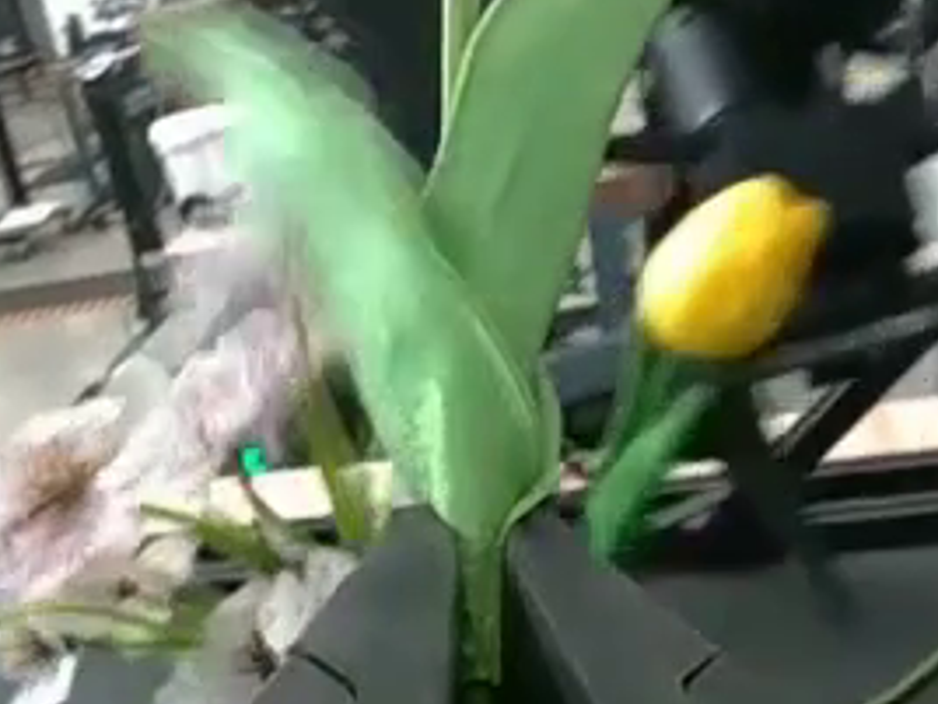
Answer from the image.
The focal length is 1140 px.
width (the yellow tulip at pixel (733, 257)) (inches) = 1.5
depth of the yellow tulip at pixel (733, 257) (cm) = 30.2
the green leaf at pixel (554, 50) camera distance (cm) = 12.2
